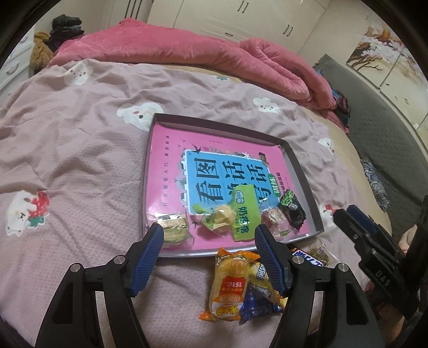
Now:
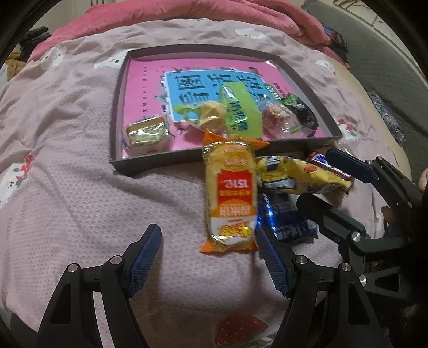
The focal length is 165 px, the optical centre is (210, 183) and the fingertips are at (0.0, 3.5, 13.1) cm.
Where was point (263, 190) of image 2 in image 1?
[250, 286]
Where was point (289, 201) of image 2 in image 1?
[265, 295]
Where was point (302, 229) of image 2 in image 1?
[272, 309]
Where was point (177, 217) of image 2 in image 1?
[186, 295]
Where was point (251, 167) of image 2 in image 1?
[246, 275]
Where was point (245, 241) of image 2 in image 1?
[233, 316]
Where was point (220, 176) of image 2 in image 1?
[224, 279]
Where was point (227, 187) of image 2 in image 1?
[228, 286]
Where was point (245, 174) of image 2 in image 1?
[241, 279]
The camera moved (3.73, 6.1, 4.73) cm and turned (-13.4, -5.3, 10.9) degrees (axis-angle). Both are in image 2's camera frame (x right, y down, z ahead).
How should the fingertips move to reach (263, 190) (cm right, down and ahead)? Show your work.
In image 1: (250, 286)
Lens distortion: too large to triangulate
Estimated depth ≈ 13.9 cm
Right of the camera ≈ 4.6 cm
Down from the camera ≈ 0.7 cm
Offset = (right, down, depth) − fingertips = (4.6, 0.7, 13.9) − (0.0, 3.5, 13.1) = (4.6, -2.8, 0.8) cm
Would the fingertips close on that exact spot? no
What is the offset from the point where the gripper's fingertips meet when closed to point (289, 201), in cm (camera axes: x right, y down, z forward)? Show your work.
In image 1: (265, 295)
Lens distortion: too large to triangulate
Estimated depth ≈ 14.0 cm
Right of the camera ≈ 7.3 cm
Down from the camera ≈ 1.7 cm
Offset = (right, down, depth) − fingertips = (7.3, 1.7, 14.0) − (0.0, 3.5, 13.1) = (7.3, -1.8, 0.9) cm
Would the fingertips close on that exact spot? no
